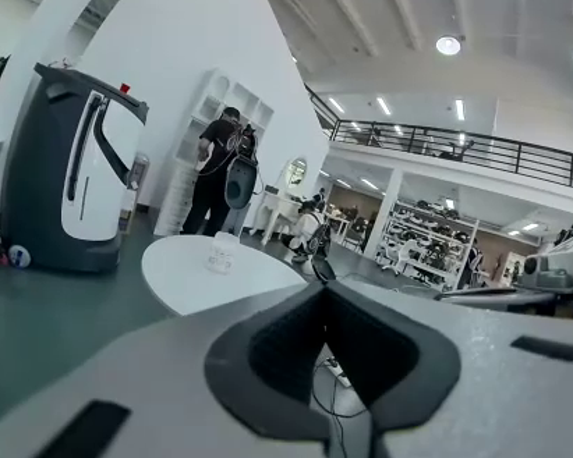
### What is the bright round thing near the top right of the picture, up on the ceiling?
A ceiling light

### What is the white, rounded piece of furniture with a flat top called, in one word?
Table

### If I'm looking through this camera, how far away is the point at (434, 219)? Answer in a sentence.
The z-distance from the camera to the point at (434, 219) is 4.32 m.

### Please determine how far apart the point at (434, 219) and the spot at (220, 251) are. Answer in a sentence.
Going straight from the point at (434, 219) to the spot at (220, 251) covers 5.23 m.

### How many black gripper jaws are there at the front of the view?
Two jaws

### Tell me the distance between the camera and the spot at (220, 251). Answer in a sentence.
Along the camera's viewing axis, the spot at (220, 251) is 0.59 m out.

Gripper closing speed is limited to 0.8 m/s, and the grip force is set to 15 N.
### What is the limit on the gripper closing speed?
0.8 m/s

